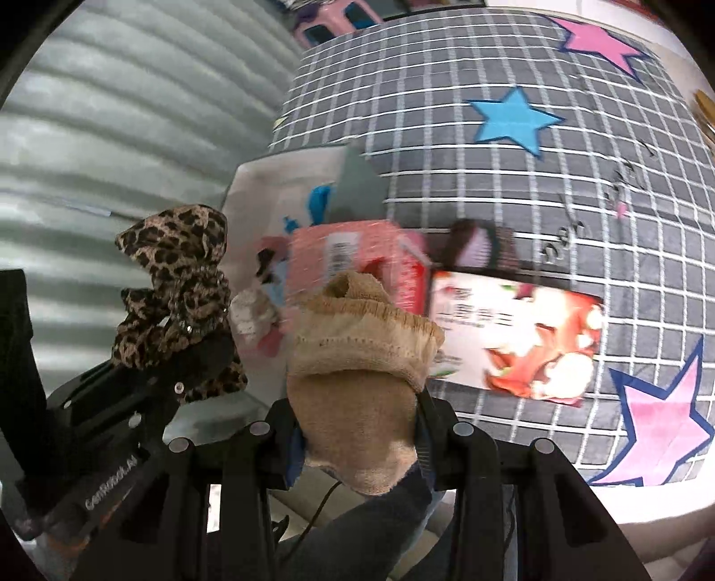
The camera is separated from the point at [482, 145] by 26.6 centimetres.
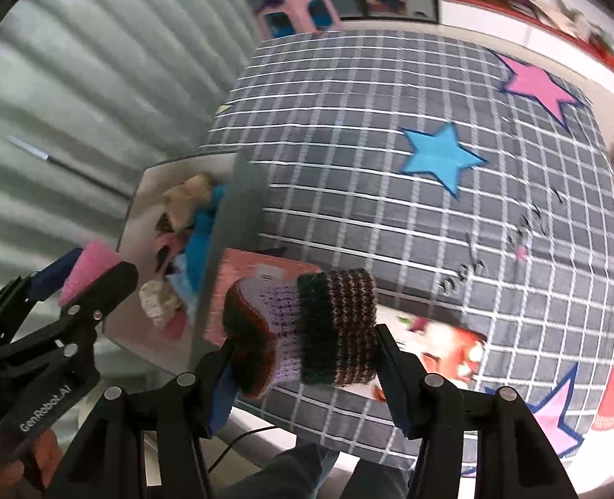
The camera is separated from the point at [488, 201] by 27.7 centimetres.
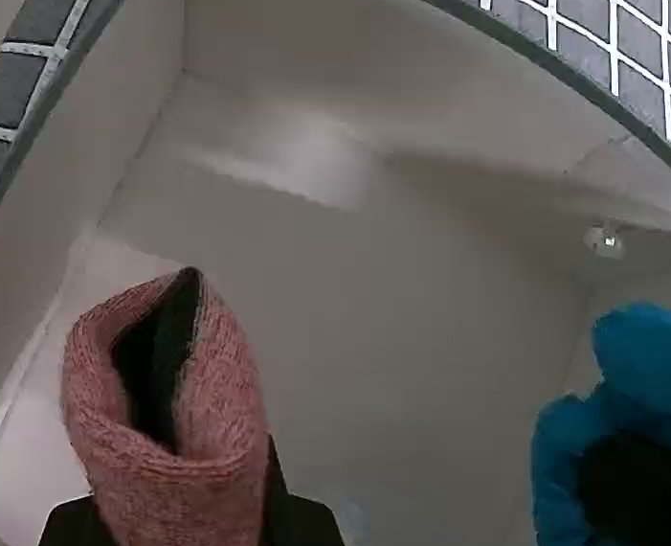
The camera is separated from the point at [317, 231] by 21.5 centimetres.
